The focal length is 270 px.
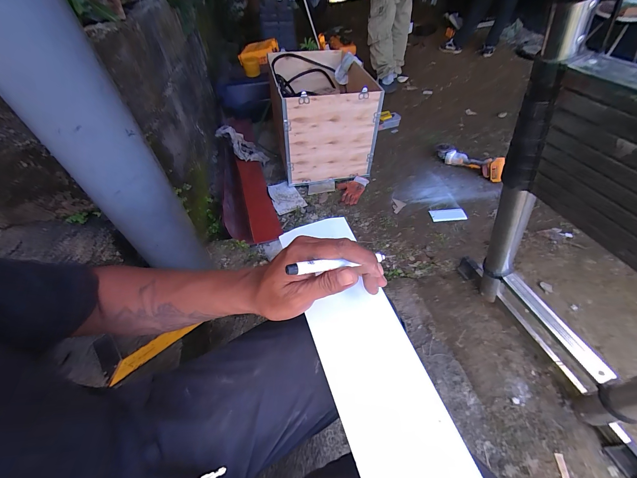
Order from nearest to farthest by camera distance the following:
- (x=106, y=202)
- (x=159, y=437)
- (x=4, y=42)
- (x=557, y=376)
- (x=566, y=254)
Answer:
1. (x=159, y=437)
2. (x=4, y=42)
3. (x=106, y=202)
4. (x=557, y=376)
5. (x=566, y=254)

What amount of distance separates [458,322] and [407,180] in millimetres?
814

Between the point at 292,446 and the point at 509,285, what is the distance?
0.756m

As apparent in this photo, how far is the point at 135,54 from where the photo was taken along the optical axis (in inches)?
29.25

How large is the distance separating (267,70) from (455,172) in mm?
1465

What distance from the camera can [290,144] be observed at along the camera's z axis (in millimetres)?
1300

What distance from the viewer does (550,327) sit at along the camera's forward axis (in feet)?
2.301

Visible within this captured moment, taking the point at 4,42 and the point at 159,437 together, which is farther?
the point at 4,42

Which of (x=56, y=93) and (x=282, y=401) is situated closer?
(x=282, y=401)

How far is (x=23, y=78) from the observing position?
40.2cm

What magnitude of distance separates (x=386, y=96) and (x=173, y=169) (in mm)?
1672

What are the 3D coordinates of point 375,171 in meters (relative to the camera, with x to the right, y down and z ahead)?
(0.326, -0.386, 1.534)

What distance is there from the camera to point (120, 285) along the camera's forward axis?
341 millimetres

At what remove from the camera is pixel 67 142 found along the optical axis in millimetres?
467

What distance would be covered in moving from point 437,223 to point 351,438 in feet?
3.808

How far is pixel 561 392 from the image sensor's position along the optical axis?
0.775 meters

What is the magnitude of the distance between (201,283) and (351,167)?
1.260 metres

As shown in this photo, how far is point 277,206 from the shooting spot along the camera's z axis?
135.9 cm

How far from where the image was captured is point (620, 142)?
34.3 cm

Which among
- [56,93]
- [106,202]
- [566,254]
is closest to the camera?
[56,93]

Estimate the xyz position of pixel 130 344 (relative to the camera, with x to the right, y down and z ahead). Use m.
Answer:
(-0.425, 0.239, 0.608)

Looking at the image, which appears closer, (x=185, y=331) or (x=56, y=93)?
(x=56, y=93)

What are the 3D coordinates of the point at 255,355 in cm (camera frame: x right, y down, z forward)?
(-7.4, 13.8, 31.8)
